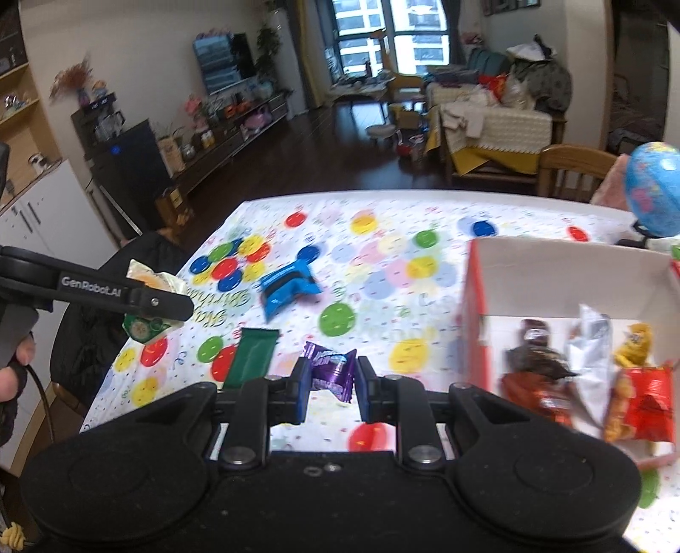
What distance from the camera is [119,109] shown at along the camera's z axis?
1.758m

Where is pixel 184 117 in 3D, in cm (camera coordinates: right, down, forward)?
(-145.2, -167.1, 249.8)

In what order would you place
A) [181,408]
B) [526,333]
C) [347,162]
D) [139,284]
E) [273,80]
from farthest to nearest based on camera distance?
[273,80] → [347,162] → [526,333] → [139,284] → [181,408]

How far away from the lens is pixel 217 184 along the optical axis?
2.685m

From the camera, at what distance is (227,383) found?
326mm

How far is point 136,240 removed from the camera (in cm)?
58.4

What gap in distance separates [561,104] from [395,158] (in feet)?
4.710

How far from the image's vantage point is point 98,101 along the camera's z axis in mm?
1478

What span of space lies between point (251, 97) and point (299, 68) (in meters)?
1.049

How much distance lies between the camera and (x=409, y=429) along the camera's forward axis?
6.6 centimetres

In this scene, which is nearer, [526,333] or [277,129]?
[526,333]

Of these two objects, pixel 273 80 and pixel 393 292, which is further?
pixel 273 80

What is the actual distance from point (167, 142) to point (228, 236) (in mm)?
2181

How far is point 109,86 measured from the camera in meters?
1.585

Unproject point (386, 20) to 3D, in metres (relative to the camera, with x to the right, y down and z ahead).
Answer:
(0.753, -3.812, 3.230)

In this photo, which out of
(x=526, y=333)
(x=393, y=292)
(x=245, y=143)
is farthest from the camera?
(x=245, y=143)

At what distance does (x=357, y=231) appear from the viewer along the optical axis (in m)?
0.497

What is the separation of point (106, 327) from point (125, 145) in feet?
6.012

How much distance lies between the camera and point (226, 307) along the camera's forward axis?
1.389ft

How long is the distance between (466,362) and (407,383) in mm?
198

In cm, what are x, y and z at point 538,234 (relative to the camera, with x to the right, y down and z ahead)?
(32.1, -8.7, 41.8)

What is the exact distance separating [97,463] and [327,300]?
1.187 feet

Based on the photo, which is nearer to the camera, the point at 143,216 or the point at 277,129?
the point at 143,216
